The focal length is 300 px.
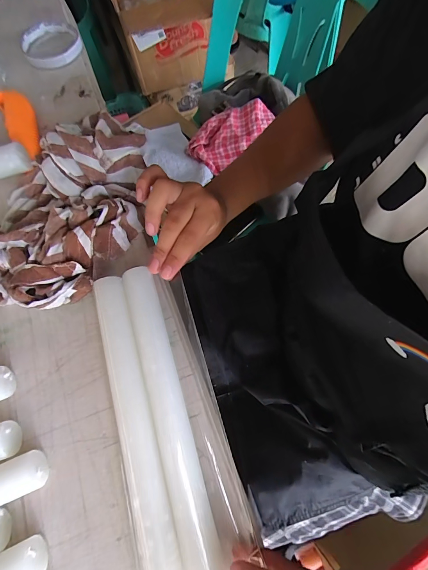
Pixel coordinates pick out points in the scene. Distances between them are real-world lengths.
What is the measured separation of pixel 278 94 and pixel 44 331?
617mm

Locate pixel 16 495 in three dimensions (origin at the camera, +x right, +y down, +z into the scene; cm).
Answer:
(-15.5, 16.6, 23.4)

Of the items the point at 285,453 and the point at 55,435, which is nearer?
the point at 55,435

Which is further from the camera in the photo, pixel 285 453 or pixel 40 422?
pixel 285 453

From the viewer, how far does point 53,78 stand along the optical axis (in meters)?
0.389

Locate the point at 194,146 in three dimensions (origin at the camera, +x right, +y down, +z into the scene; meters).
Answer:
(-0.039, -0.278, 0.595)

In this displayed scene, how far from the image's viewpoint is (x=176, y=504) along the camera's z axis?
0.731 feet

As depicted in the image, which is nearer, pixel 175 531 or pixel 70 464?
pixel 175 531

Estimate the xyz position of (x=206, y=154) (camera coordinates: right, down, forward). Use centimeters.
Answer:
(-1.4, -26.0, 59.2)

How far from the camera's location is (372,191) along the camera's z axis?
227 mm

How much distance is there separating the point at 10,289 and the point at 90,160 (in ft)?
0.475

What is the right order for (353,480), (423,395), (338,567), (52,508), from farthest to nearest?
1. (338,567)
2. (353,480)
3. (52,508)
4. (423,395)

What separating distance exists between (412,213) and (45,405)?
336mm

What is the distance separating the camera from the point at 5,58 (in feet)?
1.283

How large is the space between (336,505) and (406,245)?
351 millimetres

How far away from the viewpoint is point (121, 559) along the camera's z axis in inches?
9.14

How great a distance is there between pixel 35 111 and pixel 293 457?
549mm

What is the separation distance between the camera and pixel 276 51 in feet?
3.174

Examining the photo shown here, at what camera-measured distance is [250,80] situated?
72.0 centimetres

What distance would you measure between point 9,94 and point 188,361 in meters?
0.377

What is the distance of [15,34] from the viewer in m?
0.412

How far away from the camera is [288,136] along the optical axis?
36.6 cm

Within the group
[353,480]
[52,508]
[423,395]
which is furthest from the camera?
[353,480]
